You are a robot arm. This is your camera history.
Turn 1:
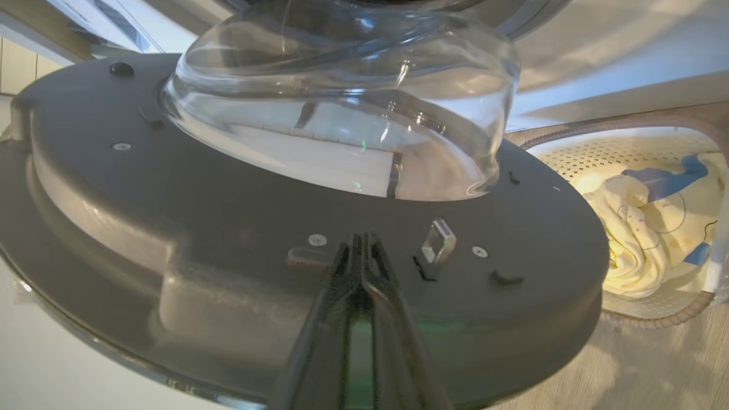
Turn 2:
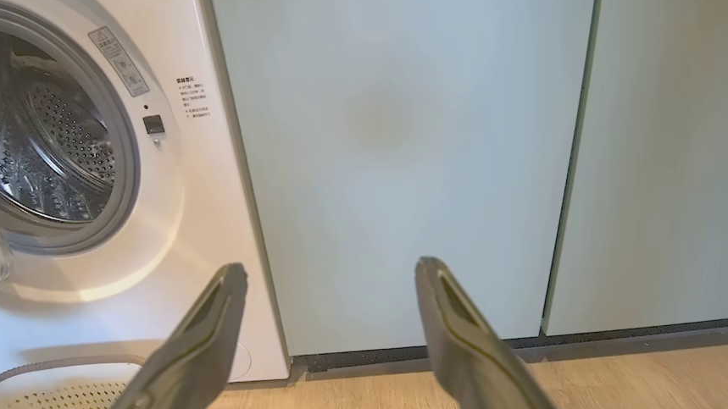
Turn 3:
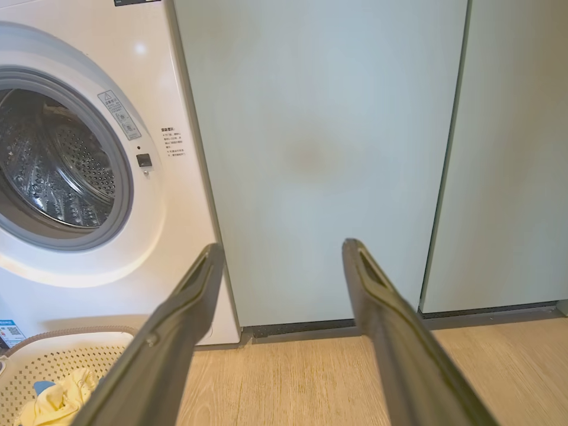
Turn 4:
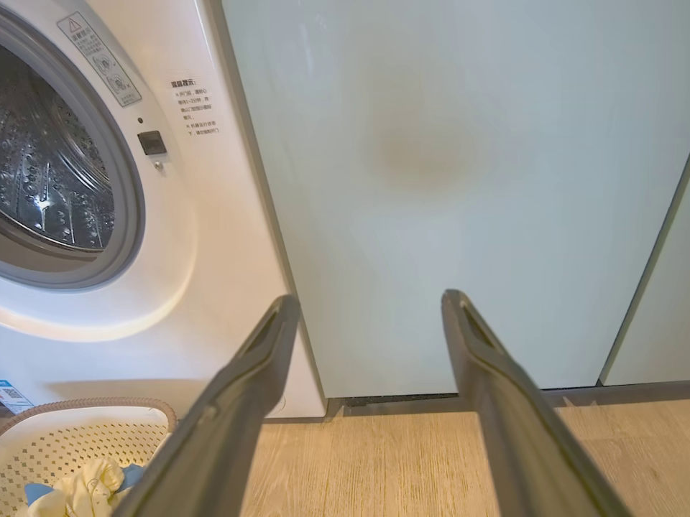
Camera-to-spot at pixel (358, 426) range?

60.1 cm

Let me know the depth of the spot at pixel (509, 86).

29.0 cm

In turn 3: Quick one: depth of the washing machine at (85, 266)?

60.9 cm

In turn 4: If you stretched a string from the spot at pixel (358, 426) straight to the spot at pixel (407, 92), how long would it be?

52.5 cm

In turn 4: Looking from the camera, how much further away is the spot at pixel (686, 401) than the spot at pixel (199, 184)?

16.4 cm

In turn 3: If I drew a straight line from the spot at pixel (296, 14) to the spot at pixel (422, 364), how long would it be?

46.1 cm

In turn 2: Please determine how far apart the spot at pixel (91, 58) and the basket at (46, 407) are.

55.4 cm

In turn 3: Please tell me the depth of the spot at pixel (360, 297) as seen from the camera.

8.6 cm

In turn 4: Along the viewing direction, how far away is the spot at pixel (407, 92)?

30.1 cm

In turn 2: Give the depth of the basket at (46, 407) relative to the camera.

61.4 cm

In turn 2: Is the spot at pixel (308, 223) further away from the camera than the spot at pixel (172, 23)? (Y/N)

Y

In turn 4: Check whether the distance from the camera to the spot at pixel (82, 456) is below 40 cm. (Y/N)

N

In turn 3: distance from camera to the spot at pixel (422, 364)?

6.2 cm

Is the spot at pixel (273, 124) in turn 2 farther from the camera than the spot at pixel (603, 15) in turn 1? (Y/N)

Y

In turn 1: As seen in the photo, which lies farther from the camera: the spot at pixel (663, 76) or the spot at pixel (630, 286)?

the spot at pixel (630, 286)

